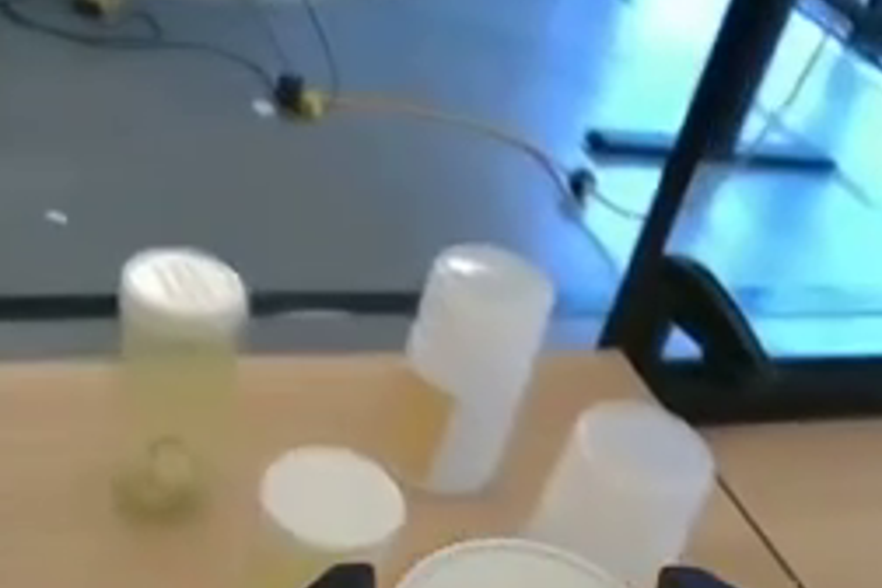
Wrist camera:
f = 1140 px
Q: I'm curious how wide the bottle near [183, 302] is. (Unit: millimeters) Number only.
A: 25
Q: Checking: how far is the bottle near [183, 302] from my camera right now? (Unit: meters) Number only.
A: 0.244
